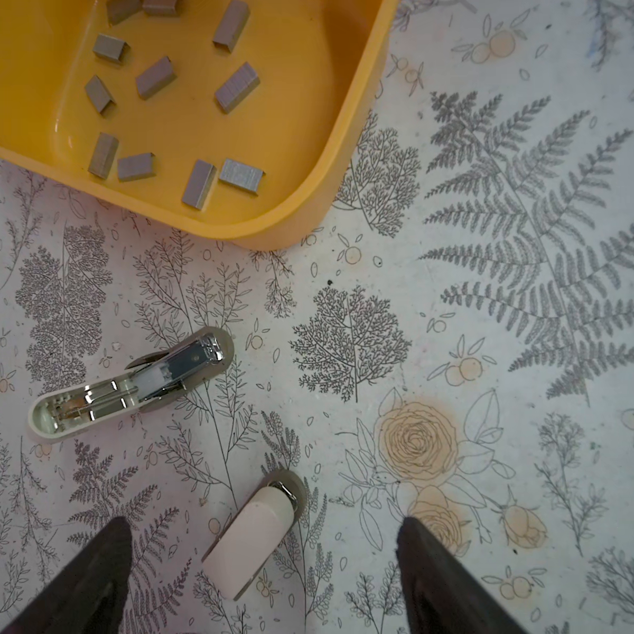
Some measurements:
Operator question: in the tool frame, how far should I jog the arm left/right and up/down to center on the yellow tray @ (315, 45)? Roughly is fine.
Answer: right 0.03m, up 0.14m
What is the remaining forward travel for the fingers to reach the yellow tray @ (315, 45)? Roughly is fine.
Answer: 0.20m
